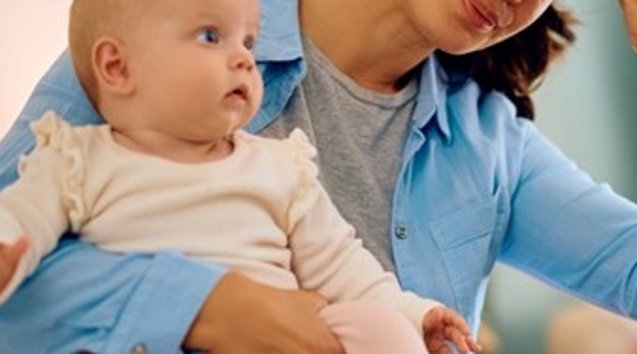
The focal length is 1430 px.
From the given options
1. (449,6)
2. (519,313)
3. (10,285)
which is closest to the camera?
(10,285)

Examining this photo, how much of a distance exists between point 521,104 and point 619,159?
1.92 m

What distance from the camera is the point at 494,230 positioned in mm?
1441

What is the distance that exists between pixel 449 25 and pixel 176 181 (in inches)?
15.6

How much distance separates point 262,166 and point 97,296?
6.6 inches

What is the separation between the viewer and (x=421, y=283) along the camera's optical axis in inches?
53.5

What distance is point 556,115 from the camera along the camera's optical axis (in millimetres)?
2941

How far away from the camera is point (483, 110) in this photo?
1491 millimetres

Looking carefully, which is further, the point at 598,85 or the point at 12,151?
the point at 598,85

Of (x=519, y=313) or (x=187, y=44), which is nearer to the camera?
(x=187, y=44)

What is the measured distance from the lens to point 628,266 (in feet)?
4.48

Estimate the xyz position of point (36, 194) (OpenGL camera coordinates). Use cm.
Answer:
(-20, -1, -103)

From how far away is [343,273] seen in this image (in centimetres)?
114

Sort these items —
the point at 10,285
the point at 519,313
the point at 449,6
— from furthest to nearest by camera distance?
the point at 519,313 → the point at 449,6 → the point at 10,285

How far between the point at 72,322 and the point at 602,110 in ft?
7.91

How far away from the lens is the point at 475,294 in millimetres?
1420

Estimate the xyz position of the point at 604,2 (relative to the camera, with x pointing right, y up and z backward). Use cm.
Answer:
(65, 40, -322)

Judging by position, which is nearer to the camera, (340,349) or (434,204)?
(340,349)

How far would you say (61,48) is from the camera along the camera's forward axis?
2.09 meters

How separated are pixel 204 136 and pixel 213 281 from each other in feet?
0.39

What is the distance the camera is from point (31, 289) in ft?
3.37

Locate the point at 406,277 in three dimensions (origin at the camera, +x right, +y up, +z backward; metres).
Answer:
(0.08, -0.10, -1.35)

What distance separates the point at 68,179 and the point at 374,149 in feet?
1.42
